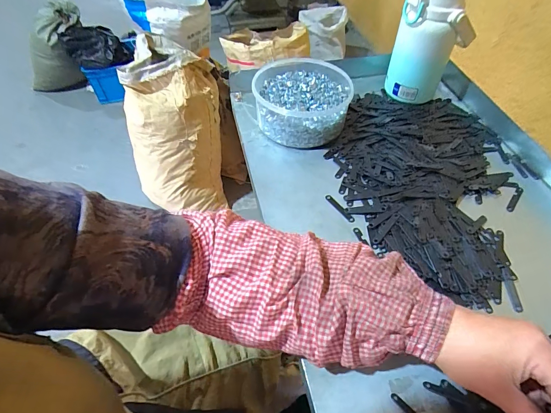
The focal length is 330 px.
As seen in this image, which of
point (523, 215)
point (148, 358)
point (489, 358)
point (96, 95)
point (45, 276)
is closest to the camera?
point (45, 276)

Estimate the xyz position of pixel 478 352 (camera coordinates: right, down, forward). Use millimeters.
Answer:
(153, 109, 242)

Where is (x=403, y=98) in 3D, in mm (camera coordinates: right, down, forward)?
(227, -190, 576)

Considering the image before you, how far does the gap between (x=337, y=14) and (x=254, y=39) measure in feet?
3.32

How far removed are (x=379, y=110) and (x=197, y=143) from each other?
0.80m

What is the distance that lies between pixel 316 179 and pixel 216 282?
22.3cm

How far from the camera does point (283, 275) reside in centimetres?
28.8

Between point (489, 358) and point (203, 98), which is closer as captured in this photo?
point (489, 358)

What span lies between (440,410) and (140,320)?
0.27 metres

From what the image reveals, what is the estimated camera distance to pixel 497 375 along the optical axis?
9.37 inches

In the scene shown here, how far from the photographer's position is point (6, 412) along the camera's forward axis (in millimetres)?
185

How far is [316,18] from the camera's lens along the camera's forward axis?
2.18 metres

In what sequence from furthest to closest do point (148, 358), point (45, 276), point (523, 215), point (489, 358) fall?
point (148, 358)
point (523, 215)
point (489, 358)
point (45, 276)

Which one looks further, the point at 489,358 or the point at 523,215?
the point at 523,215

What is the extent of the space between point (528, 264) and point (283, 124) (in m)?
0.35

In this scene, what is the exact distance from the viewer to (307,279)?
11.27 inches

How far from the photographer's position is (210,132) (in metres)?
1.26

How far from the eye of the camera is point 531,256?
0.38 metres

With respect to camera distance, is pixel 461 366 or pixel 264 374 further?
pixel 264 374

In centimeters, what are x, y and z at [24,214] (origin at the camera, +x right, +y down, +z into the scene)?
(-14.8, 0.5, 20.9)

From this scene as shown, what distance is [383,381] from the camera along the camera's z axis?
0.30 meters

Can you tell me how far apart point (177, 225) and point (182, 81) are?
93.4 centimetres

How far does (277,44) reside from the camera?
1.21 m
